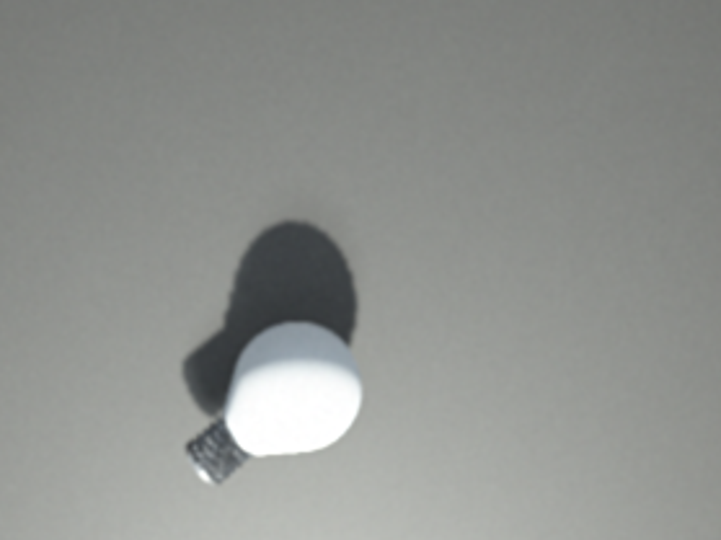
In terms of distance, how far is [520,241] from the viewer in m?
0.251

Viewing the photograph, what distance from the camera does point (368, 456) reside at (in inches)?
10.20

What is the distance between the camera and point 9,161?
9.39 inches

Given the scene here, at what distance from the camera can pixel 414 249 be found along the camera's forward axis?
25.0cm

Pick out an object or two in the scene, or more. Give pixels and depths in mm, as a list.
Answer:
- bulb [280, 399]: 227 mm
- bin [208, 140]: 241 mm

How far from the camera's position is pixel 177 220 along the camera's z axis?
0.244 meters

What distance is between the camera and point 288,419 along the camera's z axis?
22.8cm
